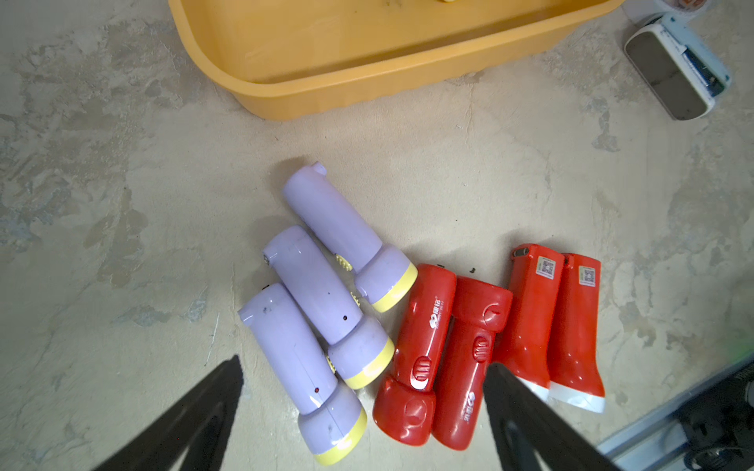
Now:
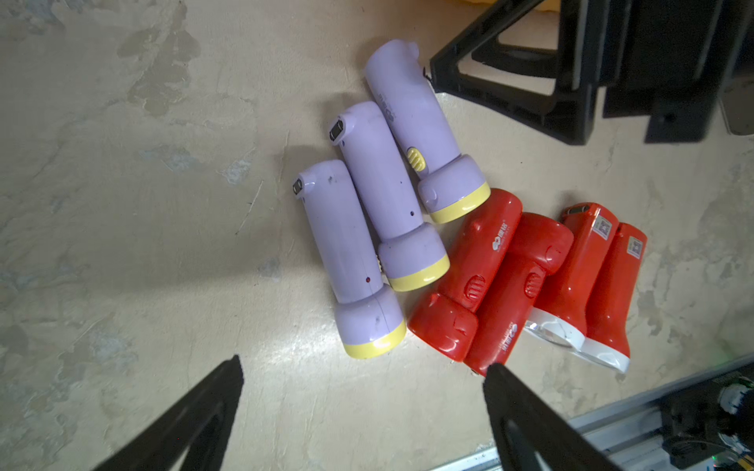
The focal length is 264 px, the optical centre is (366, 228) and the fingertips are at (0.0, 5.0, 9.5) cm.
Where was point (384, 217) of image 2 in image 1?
[324, 325]
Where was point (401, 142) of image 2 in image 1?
[328, 249]
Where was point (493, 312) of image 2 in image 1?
[448, 385]
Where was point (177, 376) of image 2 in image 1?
out of view
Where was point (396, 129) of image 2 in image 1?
[321, 240]
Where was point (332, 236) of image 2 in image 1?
[278, 359]
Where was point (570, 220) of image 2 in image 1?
[517, 263]
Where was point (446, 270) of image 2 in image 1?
[391, 357]
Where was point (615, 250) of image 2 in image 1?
[568, 283]
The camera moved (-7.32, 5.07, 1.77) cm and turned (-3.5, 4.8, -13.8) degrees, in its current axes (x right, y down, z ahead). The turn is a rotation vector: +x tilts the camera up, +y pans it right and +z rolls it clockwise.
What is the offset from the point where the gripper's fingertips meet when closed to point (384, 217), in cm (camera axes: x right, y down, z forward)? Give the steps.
In image 1: (324, 325)
Lens distortion: small
Without the rotation = (324, 325) rotated by (3.5, -4.8, 13.8) degrees = (282, 294)
Disparity in x = 282 - 384 = -102 px
Pixels from centre = 282 - 366 = -84 px
Depth = (focal length × move right - pixels from centre × move ahead) / disparity = (264 × (-7.32) - (-84) × 1.77) / (-102) = (-1932.48 - (-148.68)) / (-102) = -1783.8 / (-102) = 17.5 cm
Right of the camera = (x - centre x) × depth / focal length = (384 - 366) × 17.5 / 264 = 1.2 cm
Down from the camera = (y - centre y) × depth / focal length = (217 - 228) × 17.5 / 264 = -0.7 cm
Offset = (right, down, depth) - fingertips = (1.2, -0.7, 17.5) - (0.0, 5.0, 9.5) = (1.2, -5.7, 8.0) cm
Would the fingertips close on that exact spot? no
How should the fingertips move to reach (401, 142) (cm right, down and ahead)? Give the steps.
In image 1: (328, 249)
Lens distortion: small
Without the rotation = (328, 249) rotated by (3.5, -4.8, 13.8) degrees = (303, 221)
Disparity in x = 303 - 401 = -98 px
Pixels from centre = 303 - 366 = -63 px
Depth = (focal length × move right - pixels from centre × move ahead) / disparity = (264 × (-7.32) - (-63) × 1.77) / (-98) = (-1932.48 - (-111.51)) / (-98) = -1820.97 / (-98) = 18.6 cm
Right of the camera ≈ 2.5 cm
Down from the camera ≈ -5.7 cm
Offset = (right, down, depth) - fingertips = (2.5, -5.7, 18.6) - (0.0, 5.0, 9.5) = (2.5, -10.7, 9.1) cm
Would the fingertips close on that exact spot? no
